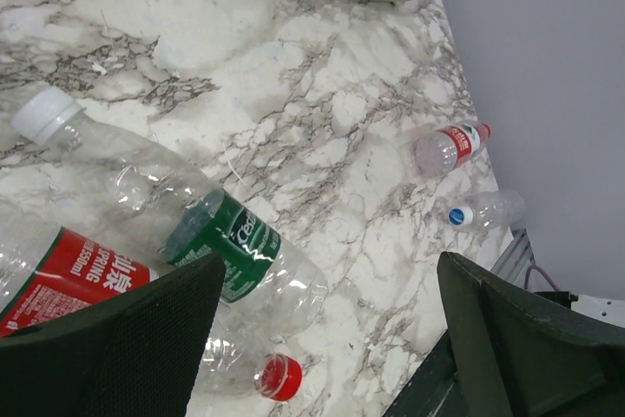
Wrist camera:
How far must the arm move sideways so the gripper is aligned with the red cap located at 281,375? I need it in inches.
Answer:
Left by 1.7 inches
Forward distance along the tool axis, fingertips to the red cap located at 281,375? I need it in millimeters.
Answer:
Approx. 5 millimeters
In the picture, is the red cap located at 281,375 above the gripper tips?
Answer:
No
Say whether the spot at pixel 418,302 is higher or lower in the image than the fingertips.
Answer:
Lower
